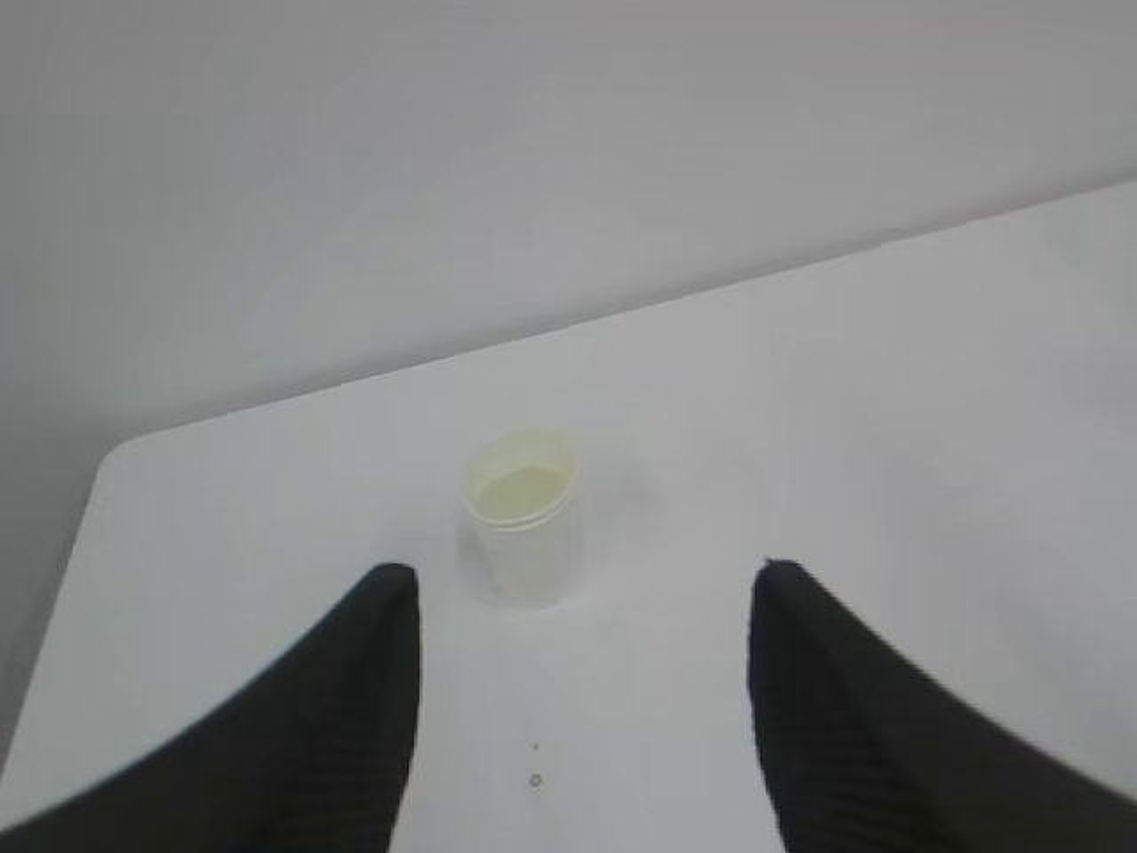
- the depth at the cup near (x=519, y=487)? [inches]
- Roughly 20.6in
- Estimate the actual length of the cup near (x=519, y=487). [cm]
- Roughly 10.0cm
